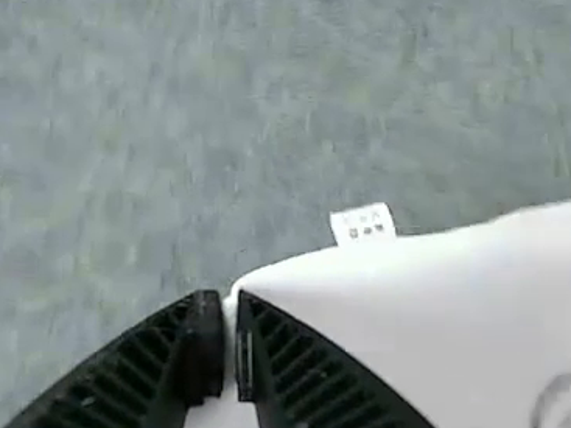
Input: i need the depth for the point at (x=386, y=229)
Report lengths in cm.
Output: approx. 26.9 cm
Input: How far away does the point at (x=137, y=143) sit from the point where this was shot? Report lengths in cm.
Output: approx. 28.0 cm
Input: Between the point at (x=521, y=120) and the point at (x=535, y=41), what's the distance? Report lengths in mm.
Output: approx. 40 mm
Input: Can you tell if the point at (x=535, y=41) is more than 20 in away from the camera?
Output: no
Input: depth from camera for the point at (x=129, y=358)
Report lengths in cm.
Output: approx. 11.2 cm
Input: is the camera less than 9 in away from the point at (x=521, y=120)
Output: no
